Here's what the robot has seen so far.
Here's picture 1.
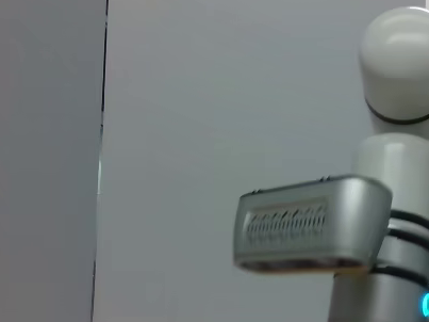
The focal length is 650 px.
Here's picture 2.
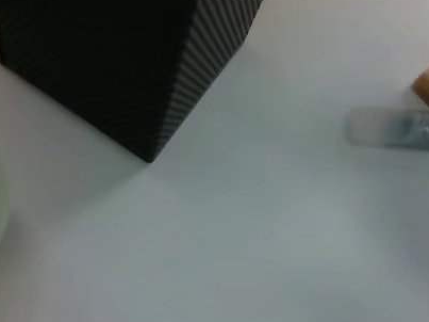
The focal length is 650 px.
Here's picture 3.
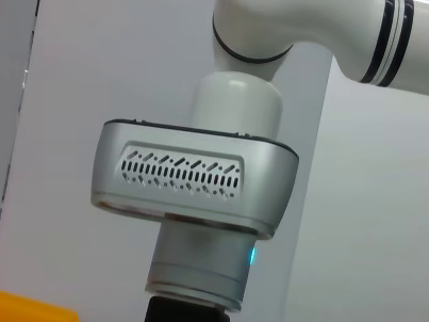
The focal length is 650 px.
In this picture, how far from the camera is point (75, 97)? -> About 895 mm.
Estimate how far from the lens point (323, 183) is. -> About 2767 mm.
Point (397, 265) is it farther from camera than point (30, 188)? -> Yes.
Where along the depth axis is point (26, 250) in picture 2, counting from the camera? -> About 228 mm.
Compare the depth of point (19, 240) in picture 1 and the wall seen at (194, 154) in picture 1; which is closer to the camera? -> Point (19, 240) in picture 1.
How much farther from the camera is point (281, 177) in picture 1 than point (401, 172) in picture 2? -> 553 mm.
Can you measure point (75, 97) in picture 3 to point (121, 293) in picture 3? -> About 277 mm.
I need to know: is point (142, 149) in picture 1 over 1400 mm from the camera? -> No.
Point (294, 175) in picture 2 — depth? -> About 260 mm.
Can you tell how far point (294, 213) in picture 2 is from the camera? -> About 254 mm.
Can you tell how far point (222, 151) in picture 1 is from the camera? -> About 835 mm.
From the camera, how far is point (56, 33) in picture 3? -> About 896 mm.
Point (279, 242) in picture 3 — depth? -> About 890 mm.
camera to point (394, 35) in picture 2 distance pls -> About 299 mm.
